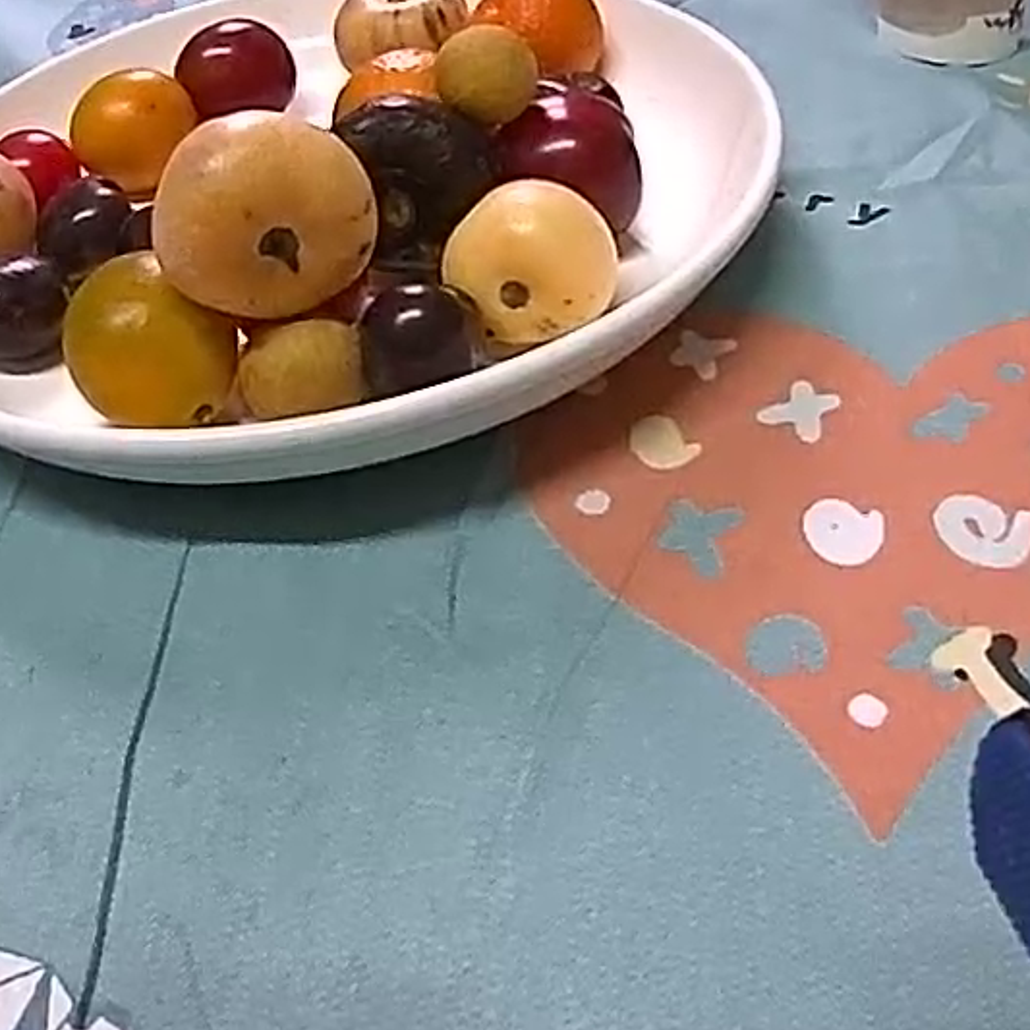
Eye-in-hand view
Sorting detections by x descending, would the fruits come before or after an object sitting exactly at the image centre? after
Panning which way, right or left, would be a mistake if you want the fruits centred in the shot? right
